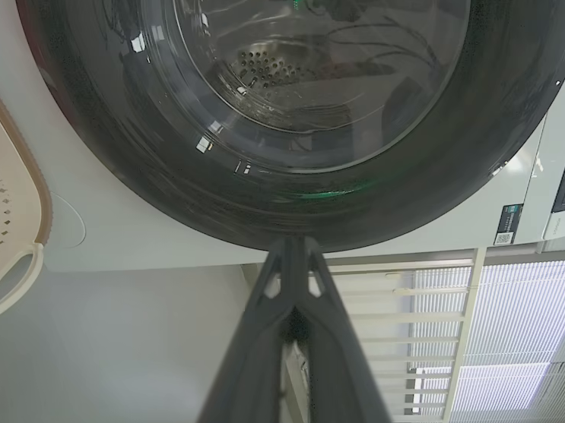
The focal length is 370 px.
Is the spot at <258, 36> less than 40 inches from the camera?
yes
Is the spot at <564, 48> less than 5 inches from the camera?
no
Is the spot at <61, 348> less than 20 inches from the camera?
no
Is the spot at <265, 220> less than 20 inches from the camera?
yes
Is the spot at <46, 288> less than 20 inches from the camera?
no
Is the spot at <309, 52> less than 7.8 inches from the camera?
no
